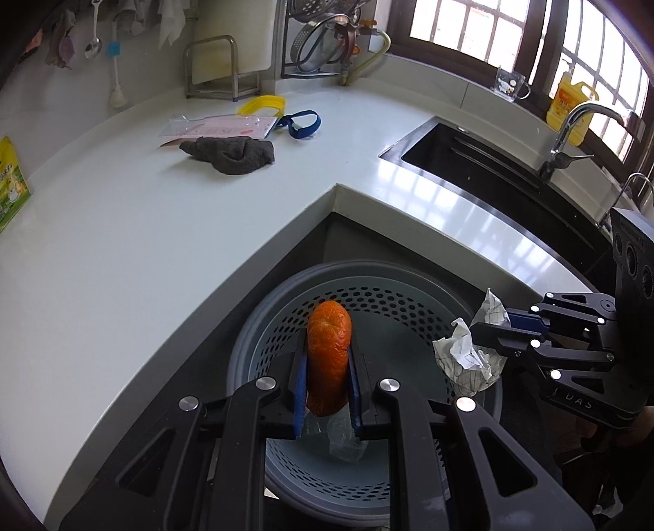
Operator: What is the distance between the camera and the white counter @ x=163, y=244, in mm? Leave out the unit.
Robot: 168
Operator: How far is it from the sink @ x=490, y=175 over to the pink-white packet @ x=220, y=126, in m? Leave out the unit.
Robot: 0.613
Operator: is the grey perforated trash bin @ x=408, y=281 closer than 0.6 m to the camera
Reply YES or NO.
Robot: YES
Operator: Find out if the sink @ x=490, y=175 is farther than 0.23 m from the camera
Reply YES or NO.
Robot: YES
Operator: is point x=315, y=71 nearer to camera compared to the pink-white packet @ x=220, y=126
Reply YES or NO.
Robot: NO
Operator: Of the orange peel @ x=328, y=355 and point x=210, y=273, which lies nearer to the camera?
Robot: orange peel @ x=328, y=355
